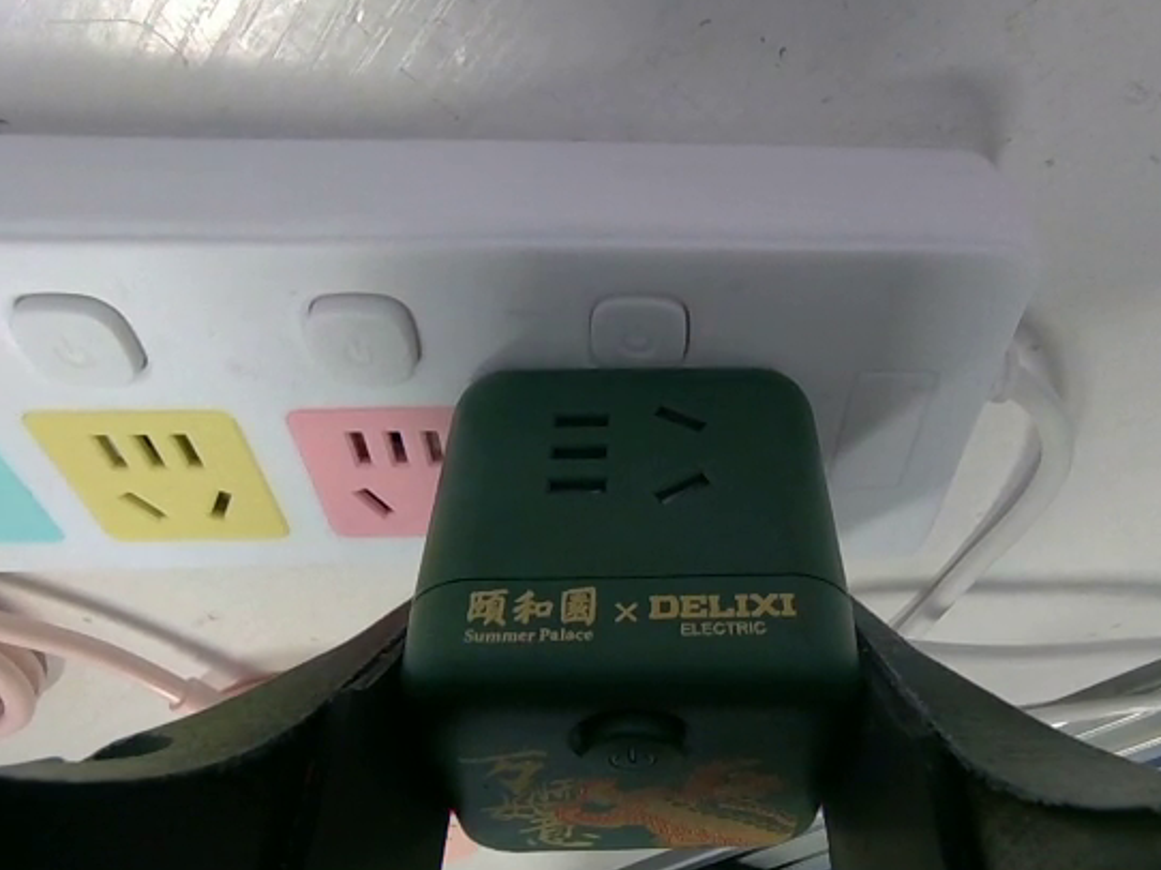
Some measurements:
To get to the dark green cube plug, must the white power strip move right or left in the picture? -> right
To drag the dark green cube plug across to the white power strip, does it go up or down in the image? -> up
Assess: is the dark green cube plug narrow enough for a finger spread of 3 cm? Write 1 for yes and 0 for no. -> 0
